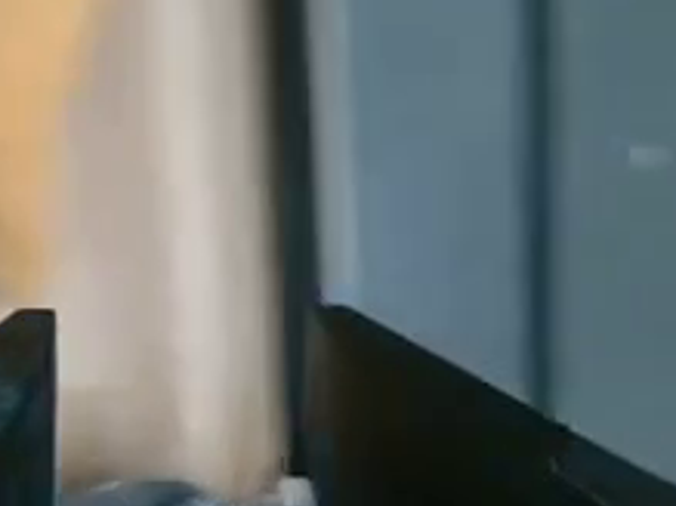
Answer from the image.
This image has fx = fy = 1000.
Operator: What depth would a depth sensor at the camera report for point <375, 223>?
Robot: approx. 1.592 metres
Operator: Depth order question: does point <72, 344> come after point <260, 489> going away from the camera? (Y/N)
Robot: N
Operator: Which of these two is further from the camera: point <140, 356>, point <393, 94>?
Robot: point <393, 94>
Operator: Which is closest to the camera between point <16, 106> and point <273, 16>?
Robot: point <16, 106>
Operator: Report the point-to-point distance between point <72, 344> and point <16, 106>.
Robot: approx. 0.100 metres
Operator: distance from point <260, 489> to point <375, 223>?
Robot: approx. 1.130 metres
